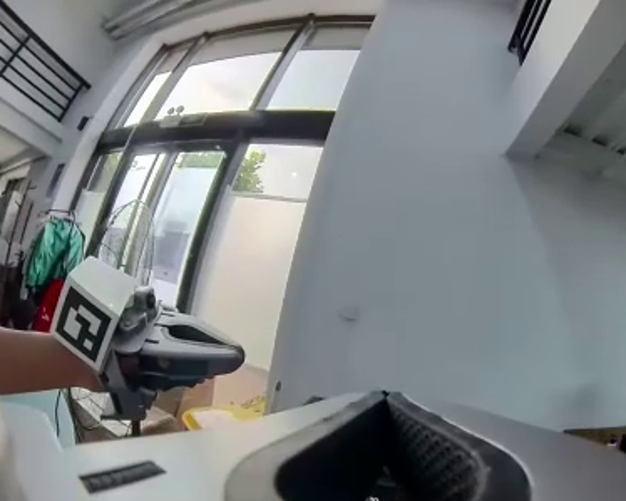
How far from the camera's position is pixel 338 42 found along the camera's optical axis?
2.24m

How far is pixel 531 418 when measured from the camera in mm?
821

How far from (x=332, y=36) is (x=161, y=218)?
7.997 feet

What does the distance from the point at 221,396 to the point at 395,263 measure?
1.43 meters

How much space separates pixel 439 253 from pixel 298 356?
91.7 centimetres

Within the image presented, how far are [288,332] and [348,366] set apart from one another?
1.186 feet

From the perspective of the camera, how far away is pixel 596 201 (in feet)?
3.13

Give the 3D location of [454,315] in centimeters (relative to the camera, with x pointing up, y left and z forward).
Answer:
(-33.1, -69.2, 109.6)

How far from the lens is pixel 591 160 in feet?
3.08

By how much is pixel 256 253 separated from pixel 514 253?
165.6 centimetres

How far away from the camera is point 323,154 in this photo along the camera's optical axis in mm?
1559

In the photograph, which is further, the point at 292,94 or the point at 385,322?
the point at 292,94

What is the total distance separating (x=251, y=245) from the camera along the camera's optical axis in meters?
1.88

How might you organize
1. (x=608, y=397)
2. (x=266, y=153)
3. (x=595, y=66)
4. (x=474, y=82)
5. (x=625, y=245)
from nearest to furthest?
1. (x=595, y=66)
2. (x=608, y=397)
3. (x=625, y=245)
4. (x=474, y=82)
5. (x=266, y=153)

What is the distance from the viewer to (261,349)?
164.5cm

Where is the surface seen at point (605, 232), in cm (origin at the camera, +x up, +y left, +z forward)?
(15.8, -177.1, 89.5)

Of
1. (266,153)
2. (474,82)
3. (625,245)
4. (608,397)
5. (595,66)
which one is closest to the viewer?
(595,66)

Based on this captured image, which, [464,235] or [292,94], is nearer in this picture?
[464,235]

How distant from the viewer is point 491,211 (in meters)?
1.16

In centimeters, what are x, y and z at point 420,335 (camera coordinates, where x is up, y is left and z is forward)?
(-42.9, -51.8, 112.6)

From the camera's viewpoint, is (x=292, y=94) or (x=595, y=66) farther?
(x=292, y=94)

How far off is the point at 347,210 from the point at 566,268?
1330 millimetres

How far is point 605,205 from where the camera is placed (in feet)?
3.04
